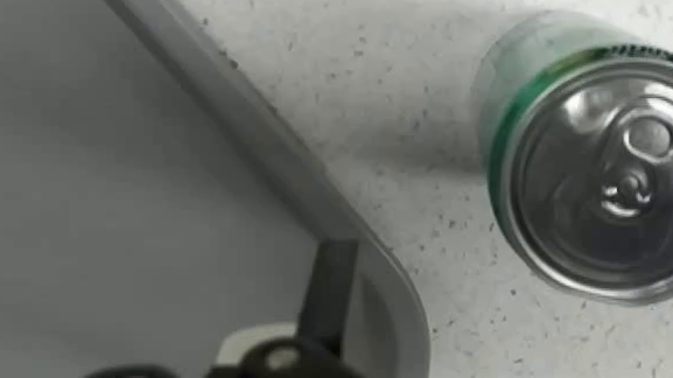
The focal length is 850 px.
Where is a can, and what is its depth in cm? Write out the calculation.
Position in the image: (617, 156)
Edges: (551, 281), (656, 48)
Apparent size = sqrt((656 - 551)^2 + (281 - 48)^2) = 256 px
Actual size ≈ 5.4 cm
Depth = focal length * actual size / apparent size = 850 * 5.4 / 256 = 17.9 cm
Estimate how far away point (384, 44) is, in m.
0.274
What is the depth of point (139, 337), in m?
0.300
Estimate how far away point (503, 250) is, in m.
0.294
